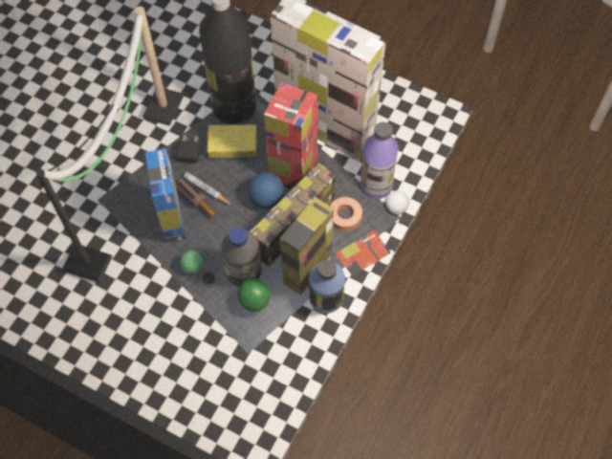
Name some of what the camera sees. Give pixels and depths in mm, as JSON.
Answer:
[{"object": "bottle", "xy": [229, 62], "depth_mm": 1599}]

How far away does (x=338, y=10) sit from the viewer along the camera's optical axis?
2699 mm

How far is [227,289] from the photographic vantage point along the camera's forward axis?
1.612 m

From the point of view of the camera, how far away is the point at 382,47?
1487mm

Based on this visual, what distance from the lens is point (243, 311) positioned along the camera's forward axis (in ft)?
5.225

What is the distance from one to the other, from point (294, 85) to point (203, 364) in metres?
0.520

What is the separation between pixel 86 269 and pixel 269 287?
12.79 inches

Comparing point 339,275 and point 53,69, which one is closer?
point 339,275

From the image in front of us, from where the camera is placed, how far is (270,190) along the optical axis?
1632 mm

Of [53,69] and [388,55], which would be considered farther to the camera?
[388,55]

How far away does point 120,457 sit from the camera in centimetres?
181.9

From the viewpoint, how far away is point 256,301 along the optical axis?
60.99 inches

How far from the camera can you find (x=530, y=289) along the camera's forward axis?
2.287 meters

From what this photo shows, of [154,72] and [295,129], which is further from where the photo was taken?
[154,72]

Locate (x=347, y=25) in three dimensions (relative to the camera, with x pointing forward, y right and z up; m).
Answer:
(1.493, 0.068, 0.334)

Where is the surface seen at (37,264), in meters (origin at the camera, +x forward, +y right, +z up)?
(1.637, -0.481, -0.063)

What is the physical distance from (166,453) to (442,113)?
0.828 m

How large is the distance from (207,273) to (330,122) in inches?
13.98
